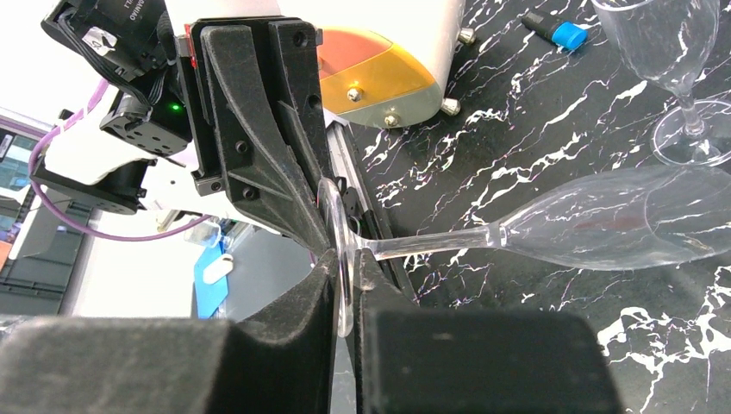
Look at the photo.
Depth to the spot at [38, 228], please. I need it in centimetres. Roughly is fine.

83 centimetres

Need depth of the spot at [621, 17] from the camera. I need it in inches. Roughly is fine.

8 inches

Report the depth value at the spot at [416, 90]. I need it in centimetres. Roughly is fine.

50 centimetres

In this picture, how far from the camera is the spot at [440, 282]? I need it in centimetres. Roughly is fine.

49 centimetres

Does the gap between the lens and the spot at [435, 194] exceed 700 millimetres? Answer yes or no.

no

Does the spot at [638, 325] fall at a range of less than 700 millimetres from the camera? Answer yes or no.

yes

